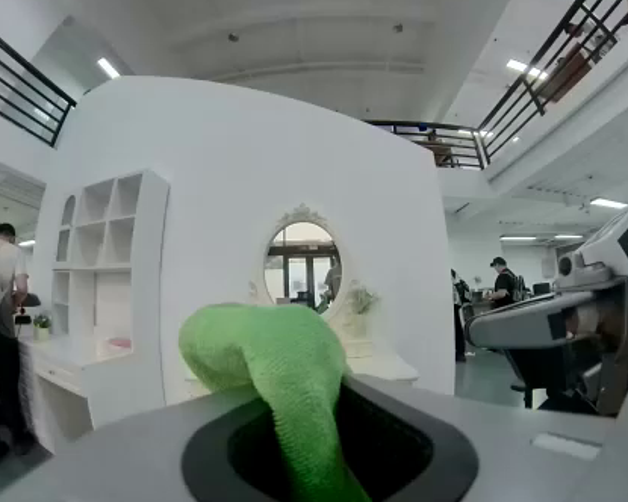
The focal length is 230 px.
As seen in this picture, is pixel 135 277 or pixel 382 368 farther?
pixel 135 277

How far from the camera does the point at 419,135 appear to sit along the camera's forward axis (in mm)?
3558

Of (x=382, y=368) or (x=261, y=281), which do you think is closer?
(x=382, y=368)

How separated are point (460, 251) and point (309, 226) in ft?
13.346

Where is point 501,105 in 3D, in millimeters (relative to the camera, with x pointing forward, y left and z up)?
(2681, -2993, 2423)

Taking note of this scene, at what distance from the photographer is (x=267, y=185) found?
150.6 cm

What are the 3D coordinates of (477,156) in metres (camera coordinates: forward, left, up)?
(3.279, -2.807, 1.680)

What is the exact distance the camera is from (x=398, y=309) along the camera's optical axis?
1293 millimetres

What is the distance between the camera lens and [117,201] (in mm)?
1346

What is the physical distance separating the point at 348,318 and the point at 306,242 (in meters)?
0.535

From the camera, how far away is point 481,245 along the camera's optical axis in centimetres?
415.2

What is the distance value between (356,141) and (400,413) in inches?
68.30

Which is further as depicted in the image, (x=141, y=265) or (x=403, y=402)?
(x=141, y=265)

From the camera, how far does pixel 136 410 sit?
1.007 m

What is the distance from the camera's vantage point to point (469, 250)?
13.615 feet

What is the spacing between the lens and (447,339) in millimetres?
1248

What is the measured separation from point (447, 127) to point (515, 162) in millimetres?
1492

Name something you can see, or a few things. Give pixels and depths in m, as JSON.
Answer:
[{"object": "green cloth", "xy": [294, 410], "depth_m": 0.072}]
